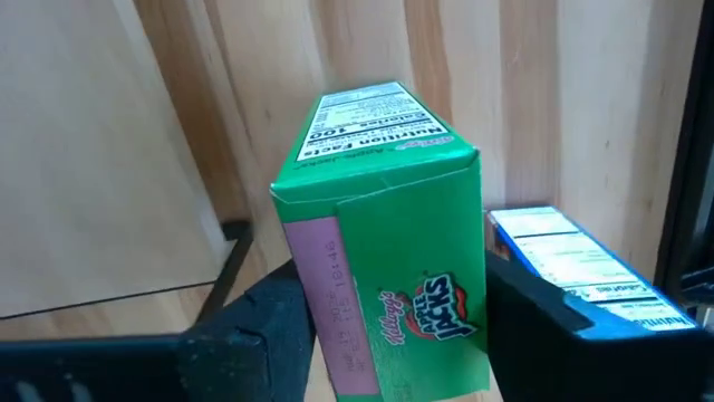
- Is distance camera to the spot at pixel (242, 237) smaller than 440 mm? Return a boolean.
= true
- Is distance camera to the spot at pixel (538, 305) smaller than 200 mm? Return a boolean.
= true
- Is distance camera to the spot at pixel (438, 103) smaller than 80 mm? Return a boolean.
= false
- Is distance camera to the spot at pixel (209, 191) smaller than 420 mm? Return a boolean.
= true
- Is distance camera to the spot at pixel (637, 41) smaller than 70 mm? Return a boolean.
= false
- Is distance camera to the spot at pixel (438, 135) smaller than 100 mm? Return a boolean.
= true
